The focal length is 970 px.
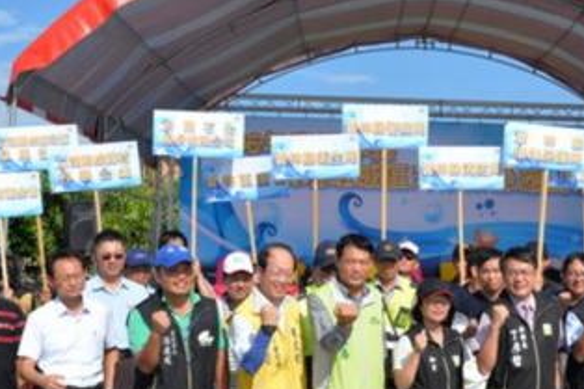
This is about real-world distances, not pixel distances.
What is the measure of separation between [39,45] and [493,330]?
16.1 feet

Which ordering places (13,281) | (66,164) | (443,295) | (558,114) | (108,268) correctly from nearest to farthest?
(443,295), (108,268), (66,164), (13,281), (558,114)

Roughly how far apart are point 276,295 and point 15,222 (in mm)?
21363

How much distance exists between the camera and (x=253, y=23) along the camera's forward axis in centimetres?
1195

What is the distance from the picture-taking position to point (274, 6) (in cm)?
1157

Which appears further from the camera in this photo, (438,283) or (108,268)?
(108,268)

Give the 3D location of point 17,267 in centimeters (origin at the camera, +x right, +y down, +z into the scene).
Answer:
(-333, 90, 1237)

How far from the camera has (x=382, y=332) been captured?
4.71 meters

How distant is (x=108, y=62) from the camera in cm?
1023

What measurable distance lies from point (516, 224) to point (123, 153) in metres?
8.83

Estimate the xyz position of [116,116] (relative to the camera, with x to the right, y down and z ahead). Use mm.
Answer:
(-2103, -935, 12195)

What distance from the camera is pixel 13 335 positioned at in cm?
520

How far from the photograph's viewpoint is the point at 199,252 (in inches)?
584

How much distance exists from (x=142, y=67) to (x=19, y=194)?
4653 millimetres

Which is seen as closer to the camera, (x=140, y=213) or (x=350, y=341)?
(x=350, y=341)

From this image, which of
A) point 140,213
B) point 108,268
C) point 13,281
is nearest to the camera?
point 108,268

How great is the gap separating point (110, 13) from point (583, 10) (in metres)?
6.43

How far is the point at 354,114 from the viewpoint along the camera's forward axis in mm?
7191

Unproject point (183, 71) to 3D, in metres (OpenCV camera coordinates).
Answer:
(-1.35, -1.54, 12.65)

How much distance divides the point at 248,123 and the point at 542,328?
11068 millimetres

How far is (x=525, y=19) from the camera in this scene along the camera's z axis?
1295 centimetres

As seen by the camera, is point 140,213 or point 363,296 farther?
point 140,213

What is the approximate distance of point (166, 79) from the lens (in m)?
12.6
